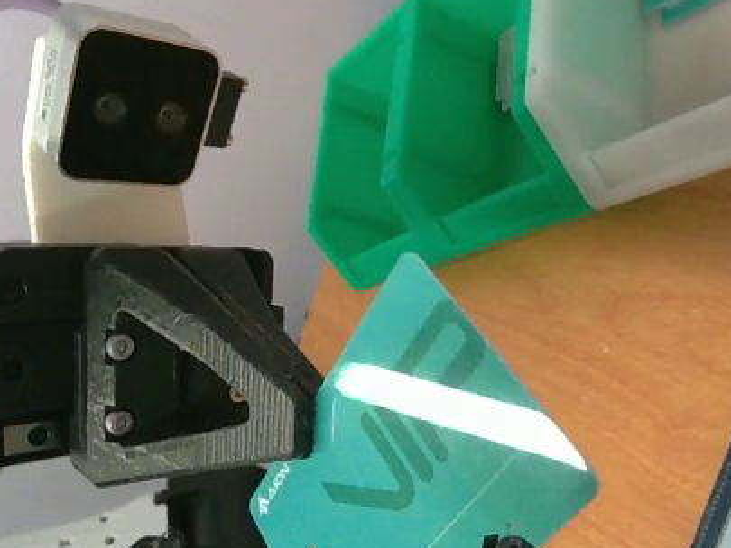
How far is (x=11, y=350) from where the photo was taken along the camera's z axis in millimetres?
187

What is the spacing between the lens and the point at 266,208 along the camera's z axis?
74.3 cm

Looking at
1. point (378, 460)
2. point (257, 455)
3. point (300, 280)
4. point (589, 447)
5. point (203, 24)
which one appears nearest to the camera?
point (378, 460)

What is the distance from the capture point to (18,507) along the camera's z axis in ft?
2.319

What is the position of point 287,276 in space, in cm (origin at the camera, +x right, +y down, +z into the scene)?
(-8.4, 0.4, 76.7)

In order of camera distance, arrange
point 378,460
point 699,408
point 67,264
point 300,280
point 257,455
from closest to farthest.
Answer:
point 378,460, point 257,455, point 67,264, point 699,408, point 300,280

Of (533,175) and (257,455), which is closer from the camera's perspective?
(257,455)

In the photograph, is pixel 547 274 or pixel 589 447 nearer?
pixel 589 447

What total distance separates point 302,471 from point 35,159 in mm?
115

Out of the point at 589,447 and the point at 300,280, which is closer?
the point at 589,447

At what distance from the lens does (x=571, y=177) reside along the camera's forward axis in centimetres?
36.3

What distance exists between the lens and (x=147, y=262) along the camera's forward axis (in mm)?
187

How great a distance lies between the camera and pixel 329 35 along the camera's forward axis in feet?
2.403

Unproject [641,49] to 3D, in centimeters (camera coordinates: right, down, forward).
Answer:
(14.7, -12.0, 39.5)

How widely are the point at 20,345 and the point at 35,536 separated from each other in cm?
30.3

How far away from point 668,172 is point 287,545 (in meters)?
0.252

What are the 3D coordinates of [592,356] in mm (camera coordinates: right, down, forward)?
(121, 44, 384)

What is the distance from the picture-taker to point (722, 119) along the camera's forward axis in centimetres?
30.0

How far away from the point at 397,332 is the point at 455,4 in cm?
40.4

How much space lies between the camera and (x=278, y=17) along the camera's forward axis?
2.317ft

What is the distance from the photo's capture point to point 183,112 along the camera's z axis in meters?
0.204

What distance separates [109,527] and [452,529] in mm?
368

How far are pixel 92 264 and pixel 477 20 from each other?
386mm
